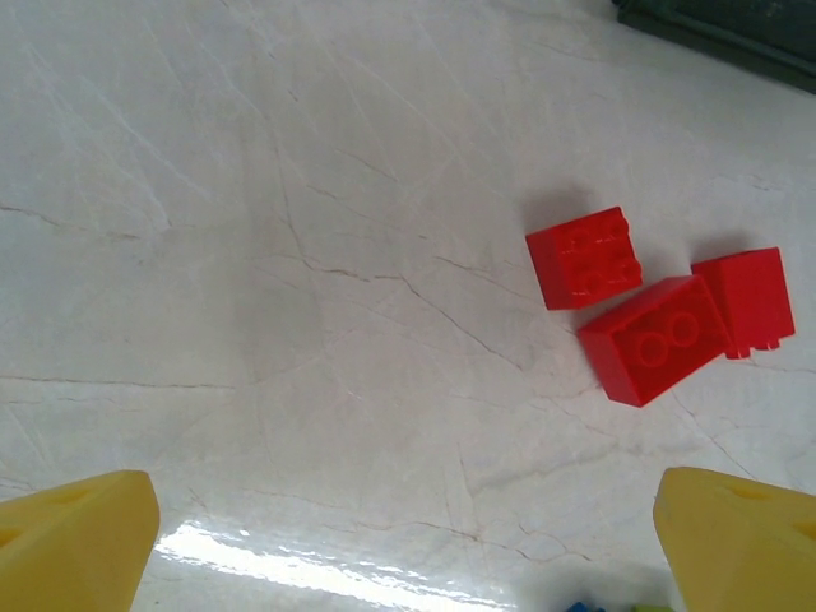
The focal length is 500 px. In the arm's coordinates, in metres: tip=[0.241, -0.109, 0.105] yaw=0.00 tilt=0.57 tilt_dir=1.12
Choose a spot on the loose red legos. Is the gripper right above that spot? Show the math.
Loose red legos: at (644, 306)
Spot straight below the gripper: (335, 418)
Error right in the picture ≈ 0.110 m
Error up in the picture ≈ 0.040 m
Picture right, in the arm's axes = (cos(yaw), sin(yaw)) = (cos(0.00), sin(0.00)) = (1.000, 0.000)
Picture up, in the arm's axes = (-sin(yaw), cos(yaw)) = (0.000, 1.000)
Move = error right · picture right + error up · picture up = 0.110 · (1.000, 0.000) + 0.040 · (0.000, 1.000) = (0.110, 0.040) m
Target = tip + move = (0.241, -0.109) + (0.110, 0.040) = (0.351, -0.069) m
Distance to move = √(0.110² + 0.040²) = 0.117 m
Lined up (within 0.02 m)? 0.117 ≥ 0.02, so no
